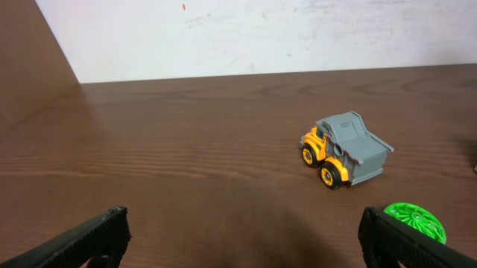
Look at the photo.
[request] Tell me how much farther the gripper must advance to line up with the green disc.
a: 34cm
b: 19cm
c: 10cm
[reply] c
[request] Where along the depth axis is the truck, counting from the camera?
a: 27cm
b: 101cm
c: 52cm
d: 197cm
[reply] a
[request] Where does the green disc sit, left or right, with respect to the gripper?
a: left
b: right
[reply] b
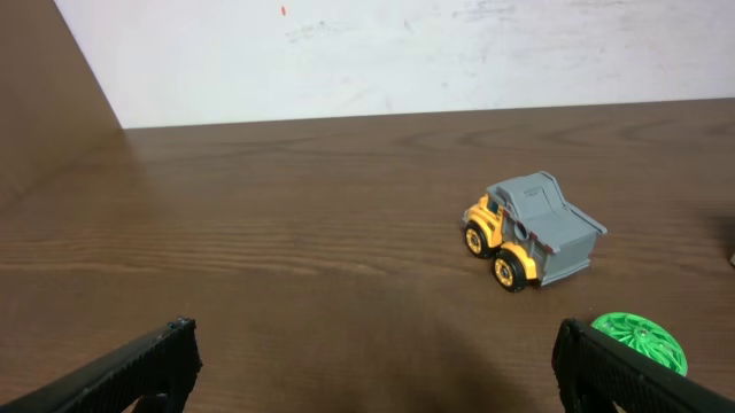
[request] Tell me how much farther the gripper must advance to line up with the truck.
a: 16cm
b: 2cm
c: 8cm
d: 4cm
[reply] a
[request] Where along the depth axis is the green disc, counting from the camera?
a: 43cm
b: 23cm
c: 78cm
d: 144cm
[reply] b
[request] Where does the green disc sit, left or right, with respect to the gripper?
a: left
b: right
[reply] b
